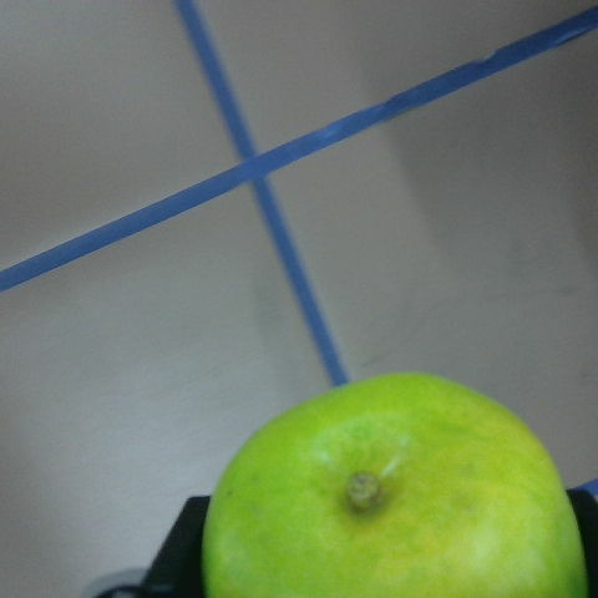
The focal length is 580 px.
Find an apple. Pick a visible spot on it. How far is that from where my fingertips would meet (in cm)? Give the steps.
Where the fingertips would meet: at (384, 507), depth ≈ 16.0 cm
Apple: at (398, 485), depth ≈ 13.2 cm
Ahead = object depth - fingertip depth = 13.2 - 16.0 = -2.8 cm
Right of the fingertips ≈ 0.1 cm
Down from the fingertips ≈ -1.5 cm
Straight-line distance = √(ahead² + right² + down²) = √((-2.8)² + 0.1² + (-1.5)²) = 3.2 cm
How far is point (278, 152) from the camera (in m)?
0.293
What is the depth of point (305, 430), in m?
0.148
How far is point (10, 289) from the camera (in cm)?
30.3
